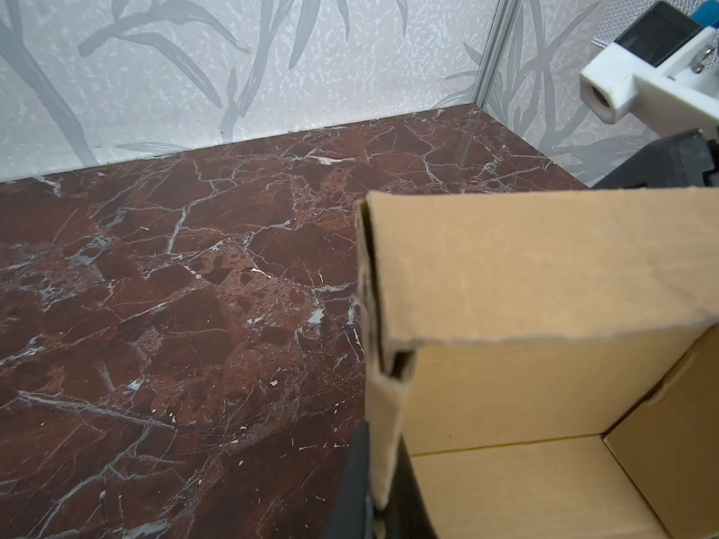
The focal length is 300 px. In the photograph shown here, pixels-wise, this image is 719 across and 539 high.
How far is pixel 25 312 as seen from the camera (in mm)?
337

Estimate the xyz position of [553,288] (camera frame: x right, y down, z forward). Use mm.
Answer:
(40, 4, 60)

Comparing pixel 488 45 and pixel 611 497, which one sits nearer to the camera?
pixel 611 497

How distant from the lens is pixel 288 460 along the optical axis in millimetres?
264

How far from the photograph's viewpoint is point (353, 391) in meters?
0.300

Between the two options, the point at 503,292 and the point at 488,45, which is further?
the point at 488,45

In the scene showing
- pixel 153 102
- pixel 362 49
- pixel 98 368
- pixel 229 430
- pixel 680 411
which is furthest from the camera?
pixel 362 49

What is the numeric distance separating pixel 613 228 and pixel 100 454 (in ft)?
1.201

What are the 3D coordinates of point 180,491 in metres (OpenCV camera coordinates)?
(-0.139, 0.163, 0.250)

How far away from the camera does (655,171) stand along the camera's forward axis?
124 mm

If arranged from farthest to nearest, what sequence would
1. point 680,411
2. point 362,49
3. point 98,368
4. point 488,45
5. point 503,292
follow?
point 488,45
point 362,49
point 98,368
point 680,411
point 503,292

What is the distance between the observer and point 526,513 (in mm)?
152

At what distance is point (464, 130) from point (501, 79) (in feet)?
0.620

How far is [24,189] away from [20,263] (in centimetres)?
13.9

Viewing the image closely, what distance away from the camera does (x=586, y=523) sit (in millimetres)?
149

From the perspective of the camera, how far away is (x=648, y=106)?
6.18 inches

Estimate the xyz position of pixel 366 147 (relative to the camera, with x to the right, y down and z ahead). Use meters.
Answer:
(0.015, -0.215, 0.572)

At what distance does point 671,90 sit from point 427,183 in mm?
383

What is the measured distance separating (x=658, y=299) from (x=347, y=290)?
32.3 cm

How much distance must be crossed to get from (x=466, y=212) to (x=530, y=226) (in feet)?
0.052

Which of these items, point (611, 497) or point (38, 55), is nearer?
point (611, 497)

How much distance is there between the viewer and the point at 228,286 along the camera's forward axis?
1.206ft

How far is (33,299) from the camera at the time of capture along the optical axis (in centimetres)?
34.6
